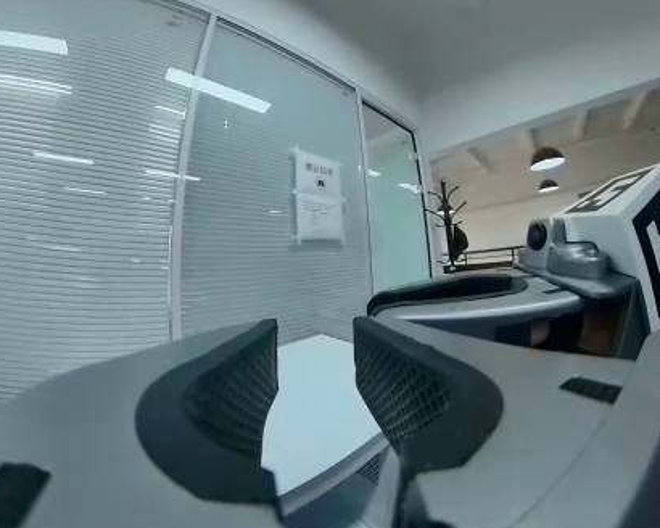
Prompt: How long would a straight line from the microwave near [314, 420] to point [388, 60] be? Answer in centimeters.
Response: about 261.6 centimeters

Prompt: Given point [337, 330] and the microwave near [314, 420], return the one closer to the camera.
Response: the microwave near [314, 420]

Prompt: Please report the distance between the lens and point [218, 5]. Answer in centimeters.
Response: about 70.4 centimeters

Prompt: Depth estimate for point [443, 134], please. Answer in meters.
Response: about 1.982 meters

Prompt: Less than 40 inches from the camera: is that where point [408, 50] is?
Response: no

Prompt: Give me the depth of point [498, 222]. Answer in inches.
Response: about 147.5 inches

